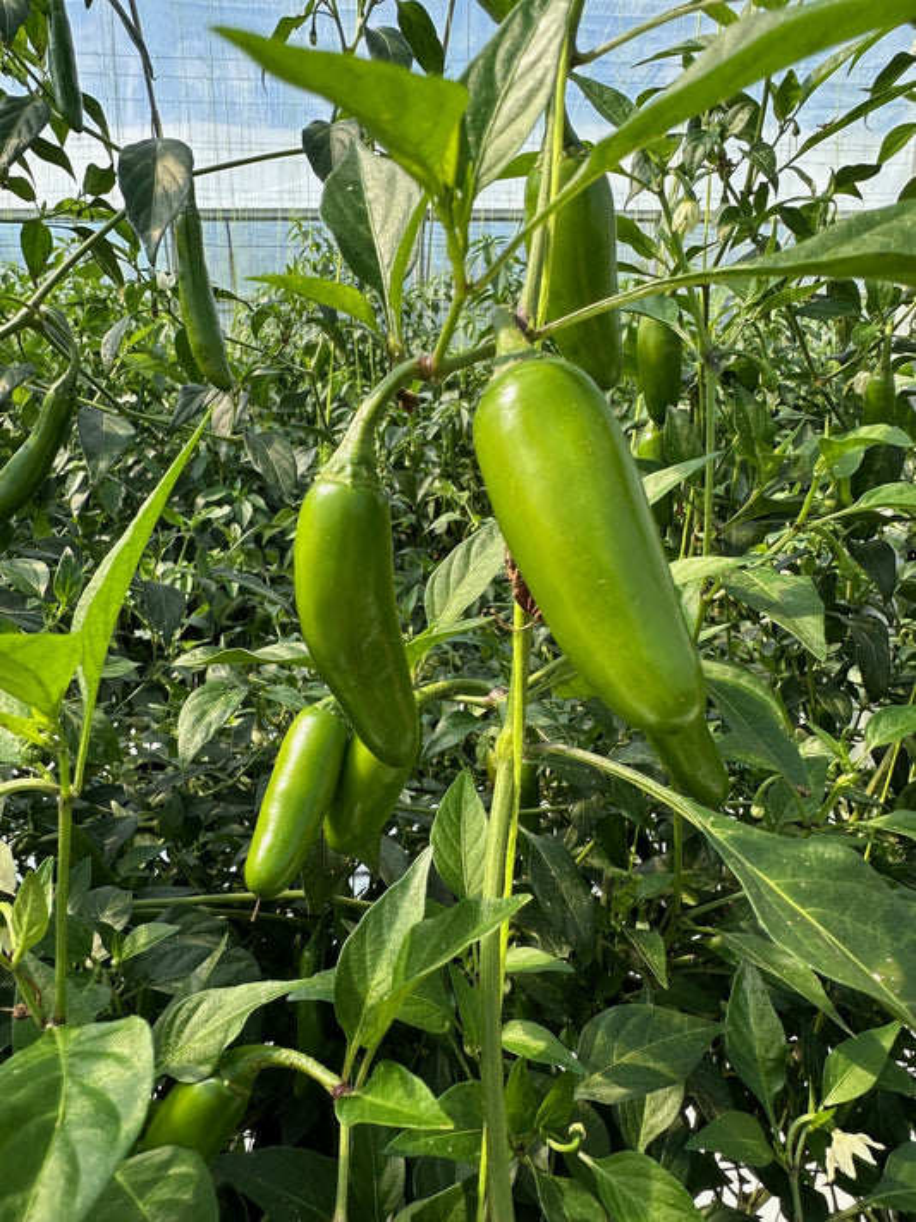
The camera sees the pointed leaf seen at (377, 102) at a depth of 0.265 metres.
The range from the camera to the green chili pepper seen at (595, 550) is 0.314 metres.
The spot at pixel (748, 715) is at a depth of 0.459 metres.
